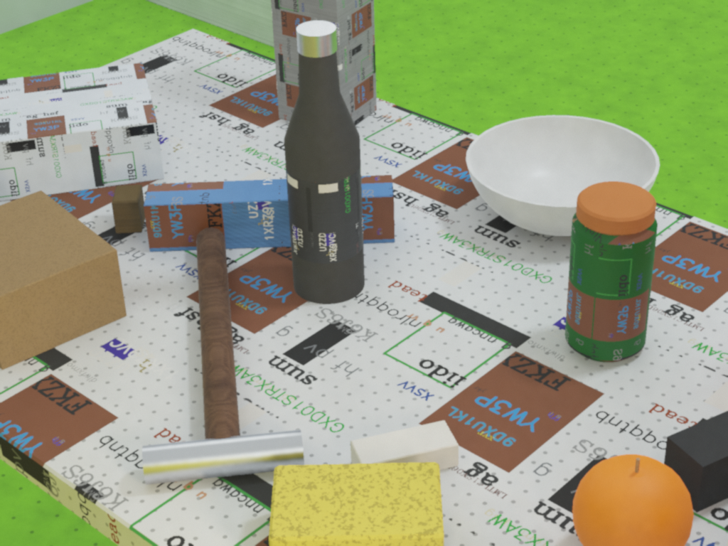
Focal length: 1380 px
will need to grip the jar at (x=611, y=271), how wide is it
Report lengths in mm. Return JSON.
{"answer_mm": 61}

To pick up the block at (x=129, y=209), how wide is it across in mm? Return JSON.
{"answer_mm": 28}

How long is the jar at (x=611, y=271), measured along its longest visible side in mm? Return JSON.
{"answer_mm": 138}

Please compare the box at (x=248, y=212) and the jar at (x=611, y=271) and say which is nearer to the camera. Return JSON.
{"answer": "jar"}

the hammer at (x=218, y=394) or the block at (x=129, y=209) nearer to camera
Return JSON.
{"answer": "hammer"}

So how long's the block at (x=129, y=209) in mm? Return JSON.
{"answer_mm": 42}

